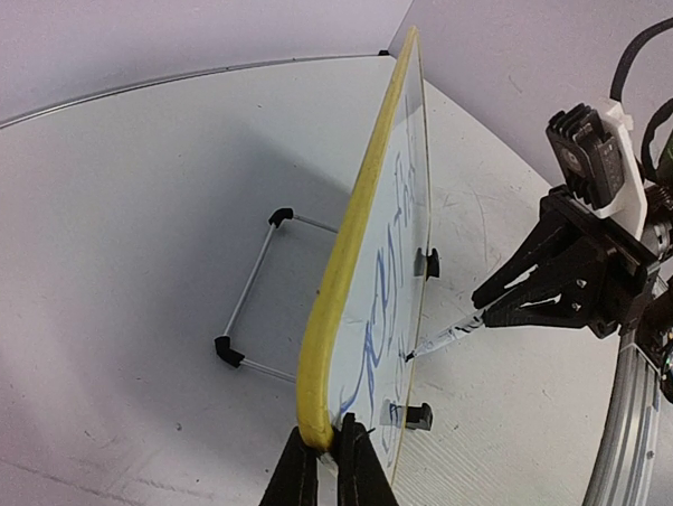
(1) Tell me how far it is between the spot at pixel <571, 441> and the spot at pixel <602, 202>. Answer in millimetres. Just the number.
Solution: 295
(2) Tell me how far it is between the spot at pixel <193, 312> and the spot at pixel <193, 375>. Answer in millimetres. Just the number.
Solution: 52
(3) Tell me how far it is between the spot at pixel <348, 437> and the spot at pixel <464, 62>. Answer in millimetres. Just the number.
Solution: 853
